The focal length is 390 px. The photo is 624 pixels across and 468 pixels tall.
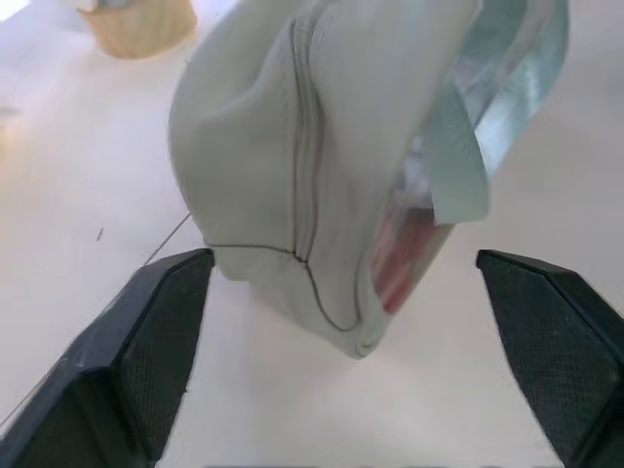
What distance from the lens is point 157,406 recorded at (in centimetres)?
6.7

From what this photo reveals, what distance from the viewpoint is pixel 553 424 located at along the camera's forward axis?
0.231 ft

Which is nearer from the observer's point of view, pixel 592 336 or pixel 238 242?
pixel 592 336

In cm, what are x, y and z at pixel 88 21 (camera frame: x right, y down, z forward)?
(-22.0, -21.0, 37.2)

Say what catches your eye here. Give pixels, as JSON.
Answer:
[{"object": "pouch", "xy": [323, 167]}]

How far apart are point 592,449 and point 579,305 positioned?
2.4 centimetres

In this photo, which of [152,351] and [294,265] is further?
[294,265]

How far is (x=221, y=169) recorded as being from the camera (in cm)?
13.3

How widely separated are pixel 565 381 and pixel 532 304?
16 mm

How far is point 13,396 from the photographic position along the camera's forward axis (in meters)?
0.218

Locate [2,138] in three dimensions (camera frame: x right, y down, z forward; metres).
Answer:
(-0.287, -0.089, 0.351)

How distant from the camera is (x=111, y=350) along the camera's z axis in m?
0.059

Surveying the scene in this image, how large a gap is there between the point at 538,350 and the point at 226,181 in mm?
105

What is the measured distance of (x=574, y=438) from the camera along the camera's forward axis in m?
0.065

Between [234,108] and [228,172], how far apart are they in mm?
22

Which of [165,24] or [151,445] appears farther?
[165,24]

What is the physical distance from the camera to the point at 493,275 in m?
0.094

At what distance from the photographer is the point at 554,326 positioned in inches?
2.84
